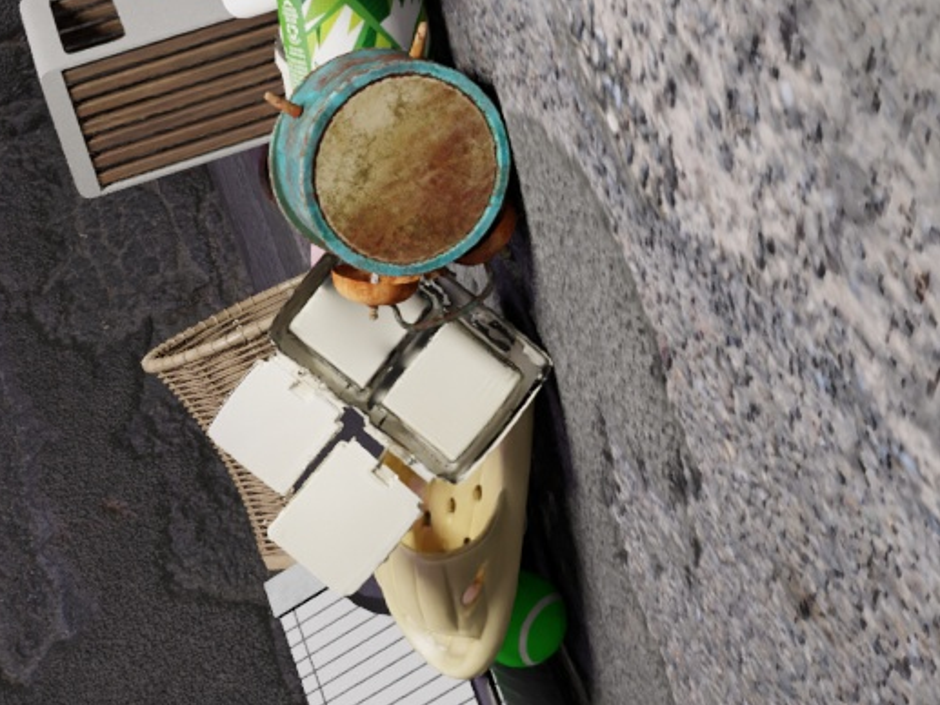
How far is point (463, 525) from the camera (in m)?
0.995
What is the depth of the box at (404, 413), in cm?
95.8
